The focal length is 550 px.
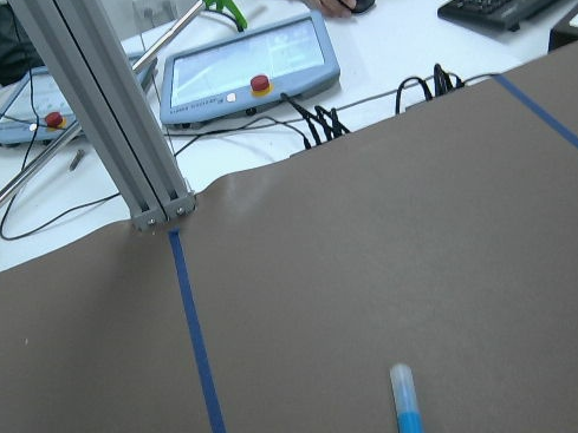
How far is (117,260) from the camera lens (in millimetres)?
561

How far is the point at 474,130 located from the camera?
580 mm

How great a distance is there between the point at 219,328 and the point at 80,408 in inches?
5.19

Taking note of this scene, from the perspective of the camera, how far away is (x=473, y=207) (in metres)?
0.51

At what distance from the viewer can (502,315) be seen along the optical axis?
0.43 m

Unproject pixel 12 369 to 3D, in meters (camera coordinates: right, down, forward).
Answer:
(-0.255, 0.142, 0.494)

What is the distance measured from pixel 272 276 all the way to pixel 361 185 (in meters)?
0.14

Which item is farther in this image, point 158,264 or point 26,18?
point 158,264

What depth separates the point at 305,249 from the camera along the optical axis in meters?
0.52

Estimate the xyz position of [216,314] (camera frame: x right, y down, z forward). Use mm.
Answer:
(-65, 88, 489)

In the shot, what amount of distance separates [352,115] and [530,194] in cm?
34.9

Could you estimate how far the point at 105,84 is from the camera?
0.46m

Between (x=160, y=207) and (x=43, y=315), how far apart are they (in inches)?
6.18

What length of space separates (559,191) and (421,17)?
0.55 m

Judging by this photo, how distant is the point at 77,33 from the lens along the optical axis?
16.68 inches

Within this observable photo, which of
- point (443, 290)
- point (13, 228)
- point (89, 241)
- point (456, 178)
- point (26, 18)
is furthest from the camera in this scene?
point (13, 228)

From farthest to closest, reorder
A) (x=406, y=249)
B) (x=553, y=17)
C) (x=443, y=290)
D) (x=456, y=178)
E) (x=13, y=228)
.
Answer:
(x=553, y=17), (x=13, y=228), (x=456, y=178), (x=406, y=249), (x=443, y=290)

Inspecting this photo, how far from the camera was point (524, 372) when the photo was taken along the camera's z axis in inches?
15.82

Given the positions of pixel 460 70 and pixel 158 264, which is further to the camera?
pixel 460 70

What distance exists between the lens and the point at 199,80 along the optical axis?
0.91 metres

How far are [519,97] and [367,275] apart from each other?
0.920ft

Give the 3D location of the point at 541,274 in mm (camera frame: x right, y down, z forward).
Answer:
(202, 46, 452)

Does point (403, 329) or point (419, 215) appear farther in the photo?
point (419, 215)
